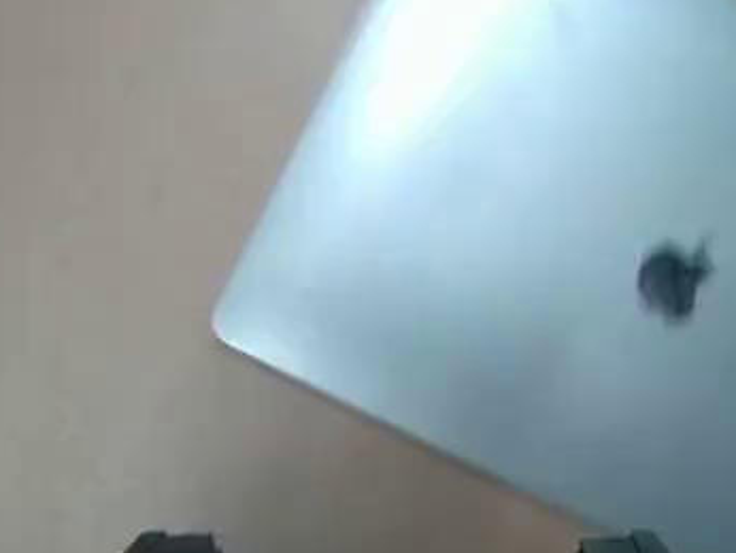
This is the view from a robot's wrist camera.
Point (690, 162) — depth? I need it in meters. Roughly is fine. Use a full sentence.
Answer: The z-distance from the camera to point (690, 162) is 0.32 meters.
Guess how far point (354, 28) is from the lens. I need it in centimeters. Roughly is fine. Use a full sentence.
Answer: Point (354, 28) appears at a camera distance of 33 centimeters.
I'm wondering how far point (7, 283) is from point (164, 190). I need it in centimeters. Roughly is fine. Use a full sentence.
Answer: The distance of point (164, 190) from point (7, 283) is about 7 centimeters.
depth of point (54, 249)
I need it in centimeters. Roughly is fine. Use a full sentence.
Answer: Point (54, 249) sits 34 centimeters from the camera.
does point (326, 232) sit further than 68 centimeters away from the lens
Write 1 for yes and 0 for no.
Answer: 0
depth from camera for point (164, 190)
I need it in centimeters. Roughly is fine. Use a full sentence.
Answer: Point (164, 190) sits 34 centimeters from the camera.
